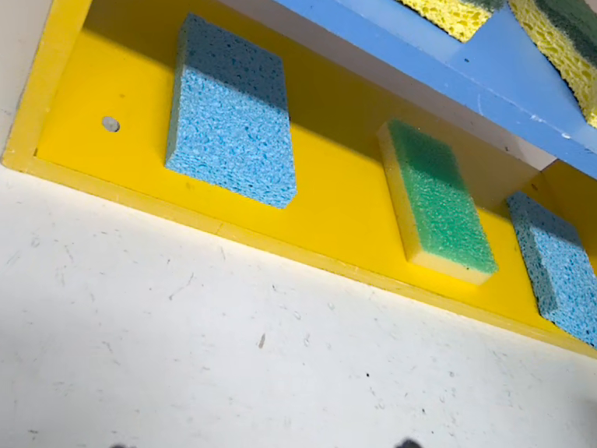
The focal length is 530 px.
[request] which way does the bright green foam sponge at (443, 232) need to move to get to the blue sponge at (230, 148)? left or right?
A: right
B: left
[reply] B
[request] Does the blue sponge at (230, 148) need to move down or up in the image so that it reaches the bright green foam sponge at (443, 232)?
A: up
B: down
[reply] B
